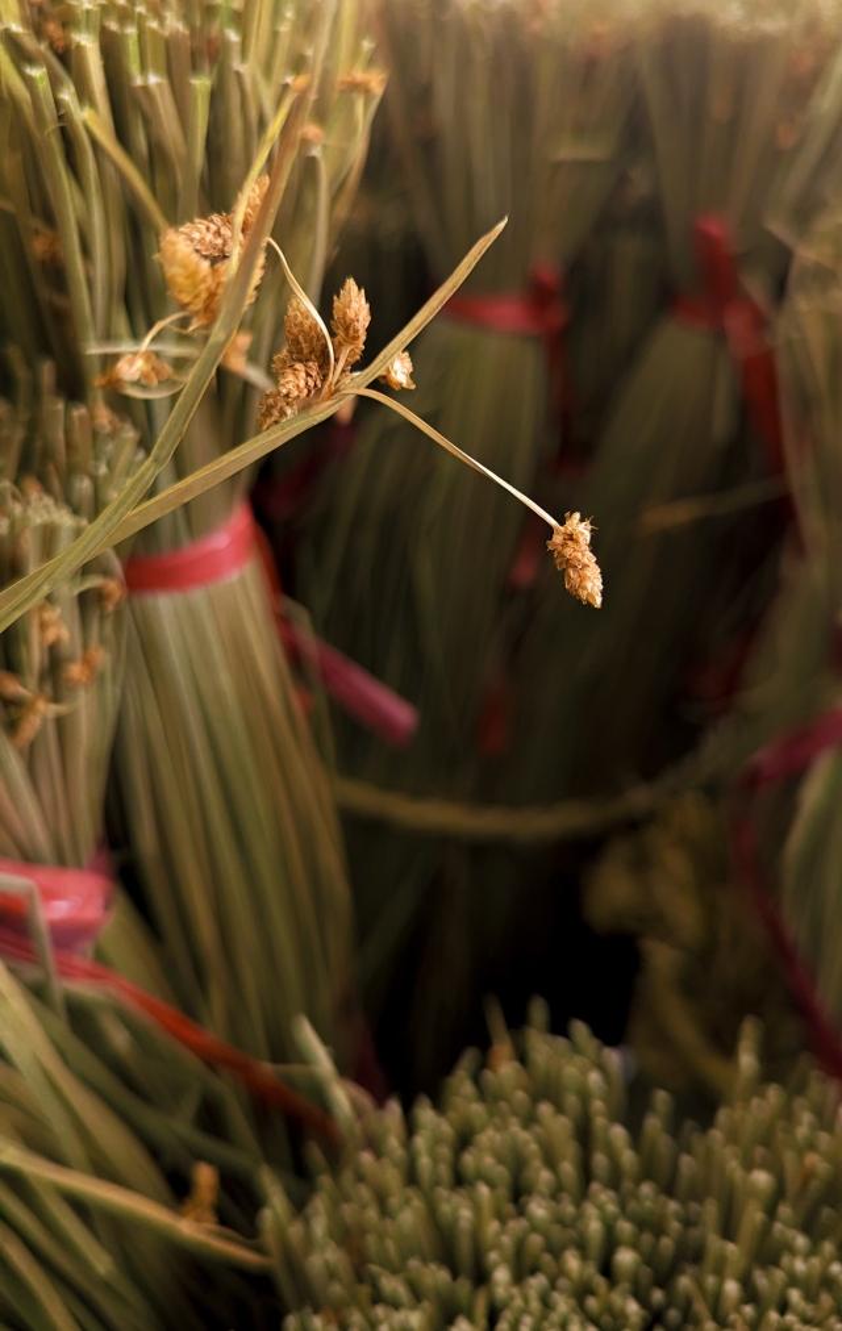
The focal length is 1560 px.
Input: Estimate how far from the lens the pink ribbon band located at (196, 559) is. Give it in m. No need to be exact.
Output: 0.36 m
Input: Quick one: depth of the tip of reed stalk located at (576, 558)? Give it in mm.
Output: 243 mm
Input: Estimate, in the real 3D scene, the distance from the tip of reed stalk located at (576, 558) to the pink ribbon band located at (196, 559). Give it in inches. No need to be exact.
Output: 6 in
